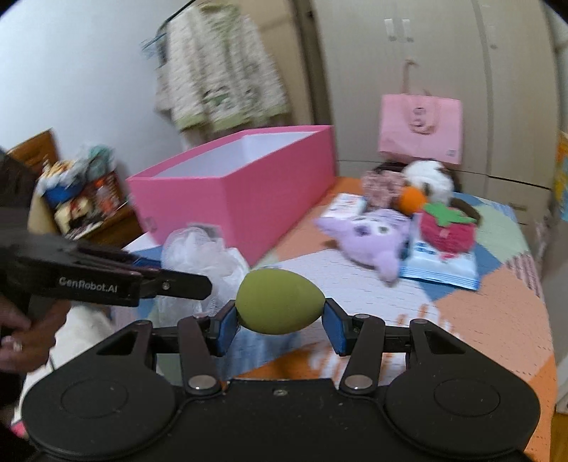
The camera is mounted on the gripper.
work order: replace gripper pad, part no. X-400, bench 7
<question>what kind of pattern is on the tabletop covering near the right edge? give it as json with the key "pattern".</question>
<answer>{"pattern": "dots"}</answer>
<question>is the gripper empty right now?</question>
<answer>no, it's holding a rounded green object between its tips.</answer>
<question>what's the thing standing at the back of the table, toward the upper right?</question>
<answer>it's a pink bag with handles.</answer>
<question>The purple plush near <373, 238> is it farther from camera than the spot at pixel <368, 75>?</question>
<answer>no</answer>
<question>What is the distance between the camera and the green egg sponge near <279, 300>?</question>
<answer>13.1 cm</answer>
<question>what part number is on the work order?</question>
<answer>part no. X-400</answer>
